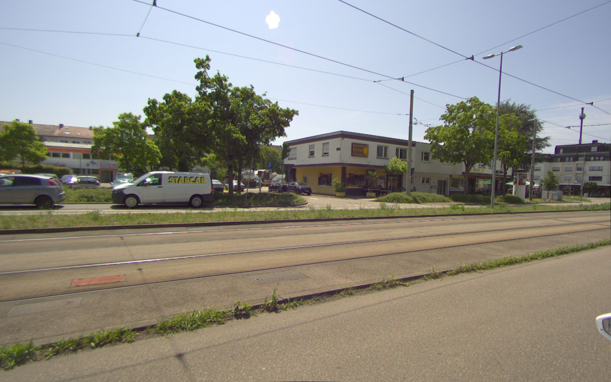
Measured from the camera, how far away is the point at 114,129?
3758 centimetres

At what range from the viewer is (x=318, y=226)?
11151 mm

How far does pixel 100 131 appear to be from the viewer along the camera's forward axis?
3704 cm

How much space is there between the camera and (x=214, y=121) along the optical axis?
21952 mm

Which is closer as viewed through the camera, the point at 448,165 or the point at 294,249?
the point at 294,249

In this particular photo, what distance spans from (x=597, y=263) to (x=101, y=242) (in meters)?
11.3

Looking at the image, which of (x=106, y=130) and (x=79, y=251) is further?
(x=106, y=130)

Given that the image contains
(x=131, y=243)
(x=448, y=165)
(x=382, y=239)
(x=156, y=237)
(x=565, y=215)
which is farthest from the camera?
(x=448, y=165)

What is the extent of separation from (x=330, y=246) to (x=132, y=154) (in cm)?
3833

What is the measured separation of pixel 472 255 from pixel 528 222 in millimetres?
9535

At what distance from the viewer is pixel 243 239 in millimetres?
8345

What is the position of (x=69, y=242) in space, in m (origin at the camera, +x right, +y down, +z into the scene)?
(-5.62, 1.12, 7.38)

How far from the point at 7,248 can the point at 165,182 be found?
33.8 ft

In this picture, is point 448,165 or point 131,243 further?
point 448,165

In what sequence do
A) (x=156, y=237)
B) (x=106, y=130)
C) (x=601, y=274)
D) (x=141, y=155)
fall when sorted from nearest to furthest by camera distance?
1. (x=601, y=274)
2. (x=156, y=237)
3. (x=106, y=130)
4. (x=141, y=155)

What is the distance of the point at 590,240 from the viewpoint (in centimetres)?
939

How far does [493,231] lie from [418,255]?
580cm

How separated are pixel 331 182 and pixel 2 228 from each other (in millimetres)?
33213

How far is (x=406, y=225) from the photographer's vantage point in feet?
39.5

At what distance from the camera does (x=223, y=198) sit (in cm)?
2050

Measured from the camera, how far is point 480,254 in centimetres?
741

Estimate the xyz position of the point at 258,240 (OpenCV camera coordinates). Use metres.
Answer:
(-1.30, 1.19, 8.20)

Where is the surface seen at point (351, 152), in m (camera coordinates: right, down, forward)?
(4.93, -4.38, 35.44)
